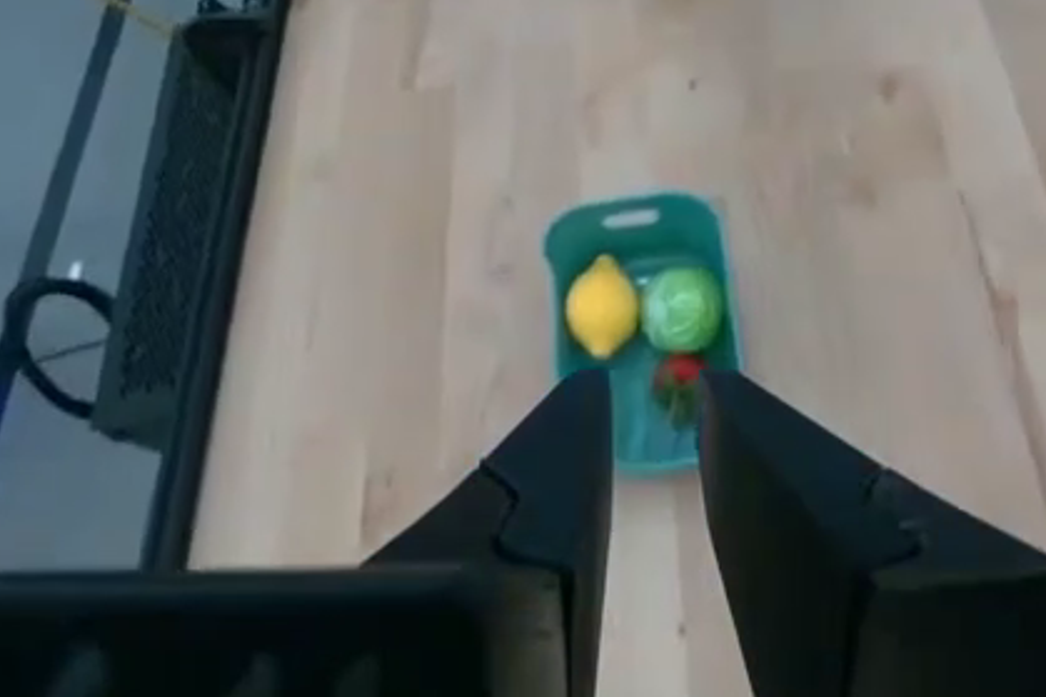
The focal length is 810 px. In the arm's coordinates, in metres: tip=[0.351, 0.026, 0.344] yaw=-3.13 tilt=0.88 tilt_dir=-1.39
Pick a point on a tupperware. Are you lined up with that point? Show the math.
Tupperware: at (635, 226)
Spot straight below the gripper: (747, 639)
Offset right in the image ≈ -0.044 m
Offset up in the image ≈ 0.221 m
Image right, in the arm's axes = (cos(yaw), sin(yaw)) = (cos(-3.13), sin(-3.13)) = (-1.000, -0.012)
Image up, in the arm's axes = (-sin(yaw), cos(yaw)) = (0.012, -1.000)
Move = offset right · image right + offset up · image up = -0.044 · (-1.000, -0.012) + 0.221 · (0.012, -1.000) = (0.047, -0.220) m
New position = tip + move = (0.351, 0.026) + (0.047, -0.220) = (0.398, -0.194) m
Length of the move = √(0.047² + (-0.220)²) = 0.225 m
Lined up (within 0.02 m)? 0.225 ≥ 0.02, so no
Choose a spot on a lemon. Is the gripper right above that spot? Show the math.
Lemon: at (600, 306)
Spot straight below the gripper: (747, 639)
Offset right in the image ≈ -0.065 m
Offset up in the image ≈ 0.168 m
Image right, in the arm's axes = (cos(yaw), sin(yaw)) = (cos(-3.13), sin(-3.13)) = (-1.000, -0.012)
Image up, in the arm's axes = (-sin(yaw), cos(yaw)) = (0.012, -1.000)
Move = offset right · image right + offset up · image up = -0.065 · (-1.000, -0.012) + 0.168 · (0.012, -1.000) = (0.067, -0.167) m
New position = tip + move = (0.351, 0.026) + (0.067, -0.167) = (0.418, -0.141) m
Length of the move = √(0.067² + (-0.167)²) = 0.180 m
Lined up (within 0.02 m)? 0.180 ≥ 0.02, so no
